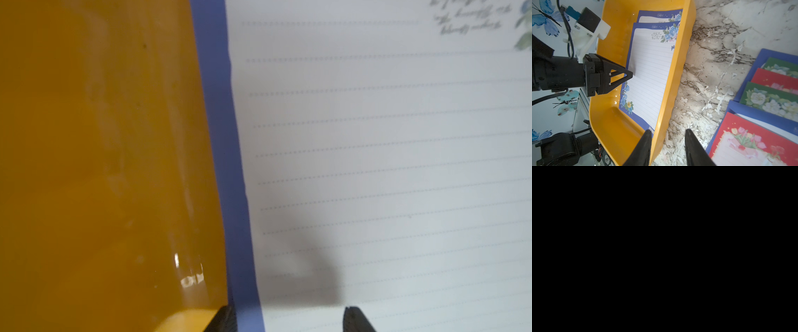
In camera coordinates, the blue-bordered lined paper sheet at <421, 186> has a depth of 3.4 inches.
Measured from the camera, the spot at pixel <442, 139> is 3.3 inches away.
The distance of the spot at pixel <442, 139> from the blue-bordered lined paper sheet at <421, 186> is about 0.7 inches.
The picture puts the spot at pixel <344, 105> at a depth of 3.2 inches.
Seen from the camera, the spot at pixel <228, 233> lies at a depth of 3.5 inches.
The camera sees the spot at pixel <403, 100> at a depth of 3.2 inches.
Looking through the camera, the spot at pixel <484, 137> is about 3.3 inches away.
